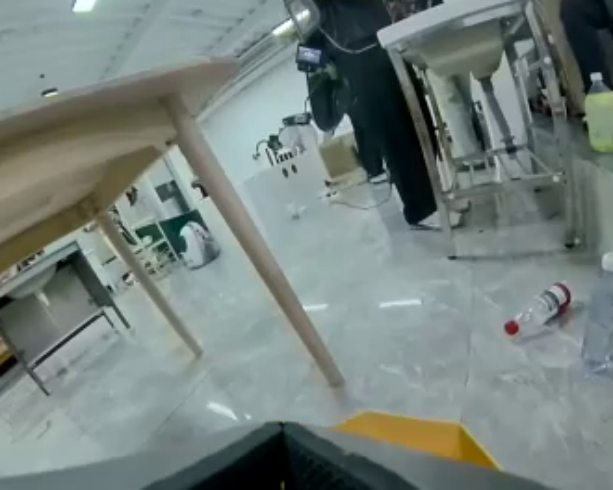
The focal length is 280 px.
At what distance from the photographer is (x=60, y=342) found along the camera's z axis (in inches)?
60.50

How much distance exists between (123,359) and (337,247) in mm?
1393

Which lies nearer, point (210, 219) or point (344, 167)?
point (210, 219)

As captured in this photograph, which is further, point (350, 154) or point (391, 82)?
point (350, 154)

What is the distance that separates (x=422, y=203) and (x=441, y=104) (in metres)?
1.141

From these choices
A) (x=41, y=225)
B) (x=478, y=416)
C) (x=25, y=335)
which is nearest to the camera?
(x=478, y=416)

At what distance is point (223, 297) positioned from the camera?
1.575 m

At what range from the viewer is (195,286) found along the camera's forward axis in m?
2.053

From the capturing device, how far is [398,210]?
1783 millimetres

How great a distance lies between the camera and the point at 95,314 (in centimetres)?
184.4

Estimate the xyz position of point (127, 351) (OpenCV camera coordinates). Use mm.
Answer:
(-1072, 615, 1400)

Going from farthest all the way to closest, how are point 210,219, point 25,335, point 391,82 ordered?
point 210,219 → point 25,335 → point 391,82

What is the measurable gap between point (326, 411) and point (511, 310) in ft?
1.783

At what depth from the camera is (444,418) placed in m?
0.455

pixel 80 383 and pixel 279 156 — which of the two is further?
pixel 279 156

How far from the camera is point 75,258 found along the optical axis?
5.439 ft

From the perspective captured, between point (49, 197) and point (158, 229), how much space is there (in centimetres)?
275.1

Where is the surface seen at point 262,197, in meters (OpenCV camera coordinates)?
(-0.385, -0.428, 2.501)

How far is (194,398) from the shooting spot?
793 millimetres

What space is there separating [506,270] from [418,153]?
0.631 meters

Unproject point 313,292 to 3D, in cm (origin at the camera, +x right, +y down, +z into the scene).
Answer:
(2.9, 20.1, 118.9)

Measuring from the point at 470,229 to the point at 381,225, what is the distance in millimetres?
554

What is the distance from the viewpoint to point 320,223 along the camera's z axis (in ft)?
7.367
